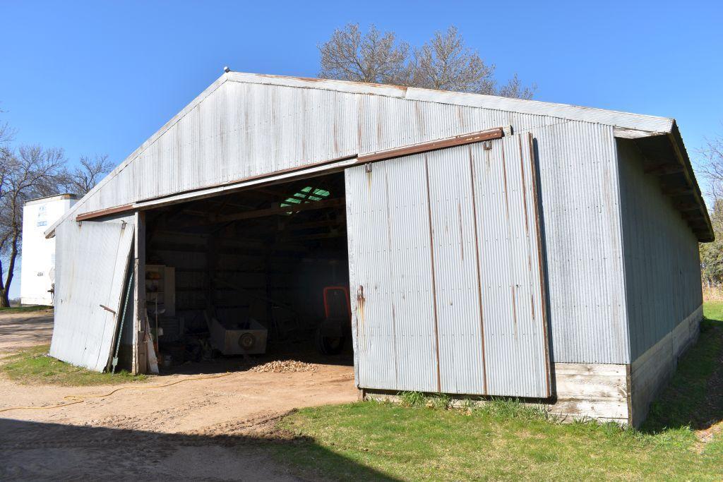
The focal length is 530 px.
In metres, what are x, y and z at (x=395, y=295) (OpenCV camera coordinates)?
(0.46, 0.75, 7.26)

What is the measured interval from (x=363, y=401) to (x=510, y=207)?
335cm

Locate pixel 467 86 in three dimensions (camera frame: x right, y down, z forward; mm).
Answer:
(5163, -7564, 25906)

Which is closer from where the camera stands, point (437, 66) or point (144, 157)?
point (144, 157)

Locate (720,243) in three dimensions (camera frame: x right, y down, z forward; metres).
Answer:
(22.63, 0.18, 33.38)

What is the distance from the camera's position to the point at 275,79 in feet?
29.4

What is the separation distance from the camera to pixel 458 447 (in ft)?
17.8

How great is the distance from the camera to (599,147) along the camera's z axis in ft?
19.5

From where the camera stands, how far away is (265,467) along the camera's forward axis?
5109mm

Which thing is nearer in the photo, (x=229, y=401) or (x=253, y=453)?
(x=253, y=453)

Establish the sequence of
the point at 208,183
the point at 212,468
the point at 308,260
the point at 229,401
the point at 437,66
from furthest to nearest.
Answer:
the point at 437,66
the point at 308,260
the point at 208,183
the point at 229,401
the point at 212,468

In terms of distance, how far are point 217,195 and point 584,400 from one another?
23.0ft

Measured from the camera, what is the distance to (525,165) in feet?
20.7

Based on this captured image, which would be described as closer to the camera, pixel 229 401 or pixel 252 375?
pixel 229 401

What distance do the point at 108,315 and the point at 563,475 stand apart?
9.34 metres

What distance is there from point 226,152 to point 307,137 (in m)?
1.97

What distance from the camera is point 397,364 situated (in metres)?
7.15

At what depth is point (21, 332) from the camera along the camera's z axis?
1806 centimetres

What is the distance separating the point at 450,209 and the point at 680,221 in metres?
9.07

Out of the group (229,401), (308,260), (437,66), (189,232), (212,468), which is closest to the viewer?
(212,468)

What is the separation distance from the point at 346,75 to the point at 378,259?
69.3 ft

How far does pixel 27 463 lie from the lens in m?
5.36

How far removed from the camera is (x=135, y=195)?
10953 millimetres
